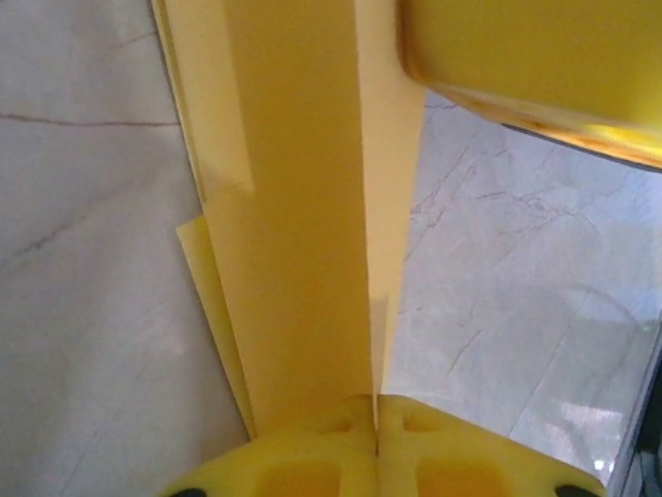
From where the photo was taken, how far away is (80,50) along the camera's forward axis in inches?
2.55

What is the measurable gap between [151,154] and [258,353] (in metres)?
0.03

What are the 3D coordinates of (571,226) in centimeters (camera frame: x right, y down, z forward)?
(8.7, -0.8, 19.6)

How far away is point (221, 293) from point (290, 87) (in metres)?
0.03

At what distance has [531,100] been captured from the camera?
0.06 meters

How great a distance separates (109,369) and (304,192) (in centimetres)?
3.3

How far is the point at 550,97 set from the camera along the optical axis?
6.2cm

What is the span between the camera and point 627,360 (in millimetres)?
263

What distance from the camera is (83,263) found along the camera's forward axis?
67 mm

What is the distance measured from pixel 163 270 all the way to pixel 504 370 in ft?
0.37

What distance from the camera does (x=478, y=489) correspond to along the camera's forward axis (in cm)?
7.3

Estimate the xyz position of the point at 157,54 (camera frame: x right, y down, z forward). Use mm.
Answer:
(-22, -25, 72)

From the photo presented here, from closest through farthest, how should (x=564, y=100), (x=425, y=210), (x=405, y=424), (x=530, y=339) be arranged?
1. (x=564, y=100)
2. (x=405, y=424)
3. (x=425, y=210)
4. (x=530, y=339)

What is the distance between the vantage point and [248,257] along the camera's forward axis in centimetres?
8.0

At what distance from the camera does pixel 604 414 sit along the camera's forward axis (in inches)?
9.22

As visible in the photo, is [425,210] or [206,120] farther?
[425,210]

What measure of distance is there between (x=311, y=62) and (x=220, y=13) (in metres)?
0.01

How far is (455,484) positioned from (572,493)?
1.6cm

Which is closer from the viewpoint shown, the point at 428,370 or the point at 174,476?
the point at 174,476

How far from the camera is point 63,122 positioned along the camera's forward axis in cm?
6.4

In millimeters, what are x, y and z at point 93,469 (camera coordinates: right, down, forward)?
(-28, 26, 69)

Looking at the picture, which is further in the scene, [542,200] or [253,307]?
[542,200]

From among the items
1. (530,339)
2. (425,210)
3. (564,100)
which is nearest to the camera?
(564,100)
